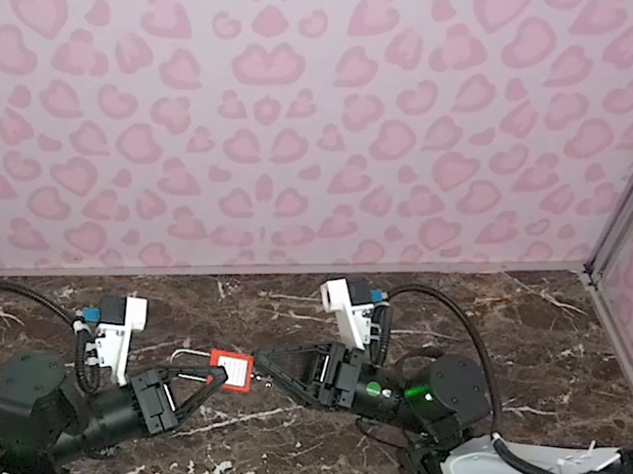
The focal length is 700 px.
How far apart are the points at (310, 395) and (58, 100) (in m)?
0.60
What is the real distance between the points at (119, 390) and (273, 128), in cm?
55.1
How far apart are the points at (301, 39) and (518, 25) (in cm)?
29.1
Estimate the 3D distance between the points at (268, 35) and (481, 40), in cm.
29.4
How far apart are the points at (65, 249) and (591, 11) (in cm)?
87.2
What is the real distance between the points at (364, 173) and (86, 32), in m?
0.47
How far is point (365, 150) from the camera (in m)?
1.09
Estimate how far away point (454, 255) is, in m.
1.26
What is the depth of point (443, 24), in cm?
94.2
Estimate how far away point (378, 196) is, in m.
1.16
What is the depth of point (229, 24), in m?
0.94
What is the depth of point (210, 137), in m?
1.07
